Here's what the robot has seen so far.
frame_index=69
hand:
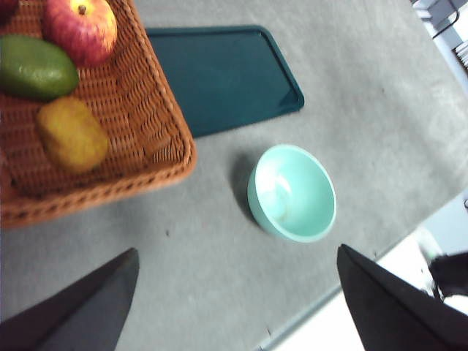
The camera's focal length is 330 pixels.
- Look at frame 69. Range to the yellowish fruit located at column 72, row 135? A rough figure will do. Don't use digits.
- Two hundred ninety-six millimetres.
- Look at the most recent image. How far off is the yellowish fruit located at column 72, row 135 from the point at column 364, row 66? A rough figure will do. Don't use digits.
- Five hundred ninety-seven millimetres.
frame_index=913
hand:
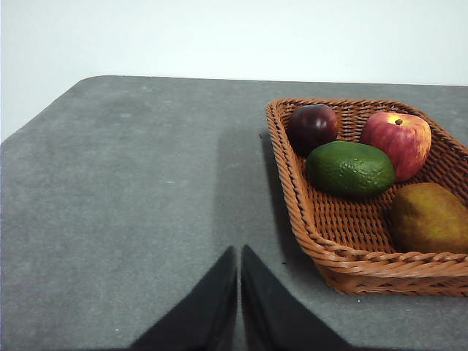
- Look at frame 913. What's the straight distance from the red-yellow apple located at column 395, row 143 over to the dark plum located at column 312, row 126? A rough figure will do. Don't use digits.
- Eighty-eight millimetres.
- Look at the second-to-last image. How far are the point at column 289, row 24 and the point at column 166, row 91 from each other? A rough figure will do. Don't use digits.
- Three hundred sixty-four millimetres.
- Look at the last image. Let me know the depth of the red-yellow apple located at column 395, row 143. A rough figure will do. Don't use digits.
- Three hundred thirty-four millimetres.
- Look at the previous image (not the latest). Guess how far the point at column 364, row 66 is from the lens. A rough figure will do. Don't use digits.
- Six hundred ninety millimetres.
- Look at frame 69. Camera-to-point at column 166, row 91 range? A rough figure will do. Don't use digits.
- Three hundred fifty-seven millimetres.
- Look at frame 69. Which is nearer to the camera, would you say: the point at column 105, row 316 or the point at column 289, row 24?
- The point at column 105, row 316.
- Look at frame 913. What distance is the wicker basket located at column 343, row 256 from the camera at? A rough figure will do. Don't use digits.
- Two hundred five millimetres.
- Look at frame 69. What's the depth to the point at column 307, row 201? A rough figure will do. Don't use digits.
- Four hundred fifty-two millimetres.
